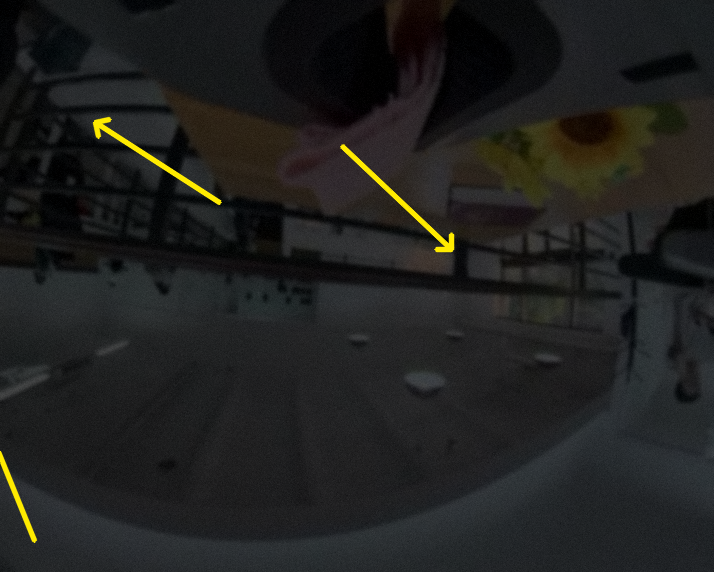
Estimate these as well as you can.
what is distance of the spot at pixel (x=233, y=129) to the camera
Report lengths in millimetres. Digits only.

360

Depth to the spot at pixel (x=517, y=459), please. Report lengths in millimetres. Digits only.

1241

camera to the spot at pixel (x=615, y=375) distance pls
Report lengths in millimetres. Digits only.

1403

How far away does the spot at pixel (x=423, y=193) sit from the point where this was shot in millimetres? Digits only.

537

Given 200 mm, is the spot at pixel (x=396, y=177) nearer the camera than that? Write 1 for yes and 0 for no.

0

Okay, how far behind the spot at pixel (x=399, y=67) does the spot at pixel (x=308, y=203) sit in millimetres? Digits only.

636

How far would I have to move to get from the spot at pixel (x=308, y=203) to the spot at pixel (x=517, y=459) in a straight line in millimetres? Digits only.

1956

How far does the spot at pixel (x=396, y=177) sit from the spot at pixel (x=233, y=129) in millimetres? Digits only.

324

